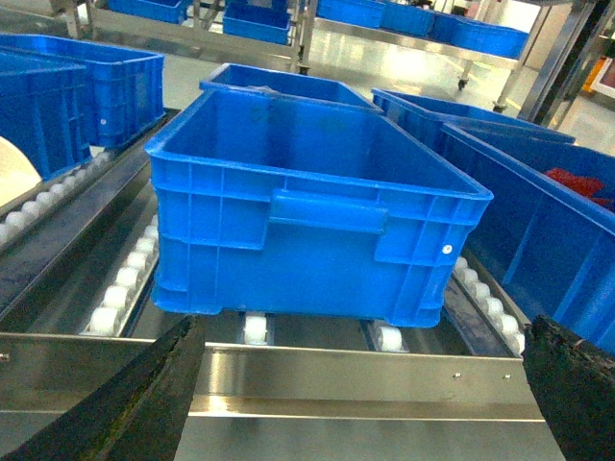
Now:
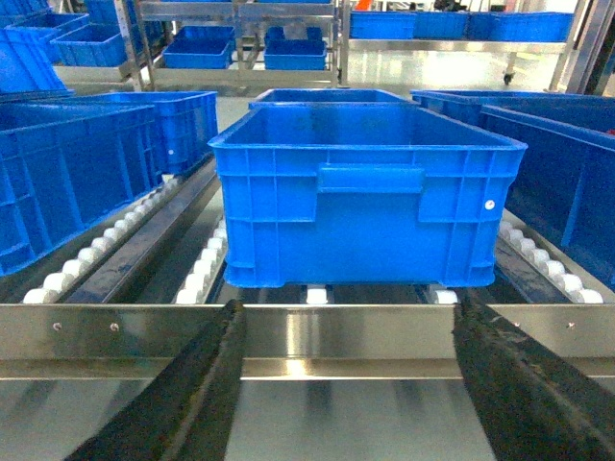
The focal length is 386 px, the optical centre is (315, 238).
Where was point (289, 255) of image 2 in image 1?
[229, 282]
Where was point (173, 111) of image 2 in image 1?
[110, 76]
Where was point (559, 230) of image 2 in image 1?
[502, 265]
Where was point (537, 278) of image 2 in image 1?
[480, 322]
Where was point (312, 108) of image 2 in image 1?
[271, 99]
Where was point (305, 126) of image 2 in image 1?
[260, 117]
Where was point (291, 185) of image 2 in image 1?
[240, 209]
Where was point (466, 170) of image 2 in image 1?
[430, 214]
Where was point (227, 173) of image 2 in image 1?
[164, 186]
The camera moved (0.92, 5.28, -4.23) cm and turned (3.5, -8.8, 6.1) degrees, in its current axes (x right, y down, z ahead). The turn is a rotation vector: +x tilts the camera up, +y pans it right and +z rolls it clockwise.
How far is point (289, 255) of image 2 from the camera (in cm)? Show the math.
In image 1: (229, 282)
Lens distortion: small
Without the rotation = (229, 282) rotated by (-3.5, 8.8, -6.1) degrees = (295, 311)
Shift in y = 311 - 255 = 56 px
Pixels from centre = 311 - 238 = 73 px
Depth = (focal length × move down - pixels from centre × move ahead) / shift = (386 × 5.28 - 73 × (-4.23)) / 56 = (2038.08 - (-308.79)) / 56 = 2346.87 / 56 = 41.9 cm
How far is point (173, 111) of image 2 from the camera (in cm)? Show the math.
In image 1: (110, 76)
Lens distortion: small
Without the rotation = (110, 76) rotated by (-3.5, 8.8, -6.1) degrees = (171, 130)
Shift in y = 130 - 111 = 19 px
Pixels from centre = 130 - 238 = -108 px
Depth = (focal length × move down - pixels from centre × move ahead) / shift = (386 × 5.28 - (-108) × (-4.23)) / 19 = (2038.08 - 456.84) / 19 = 1581.24 / 19 = 83.2 cm
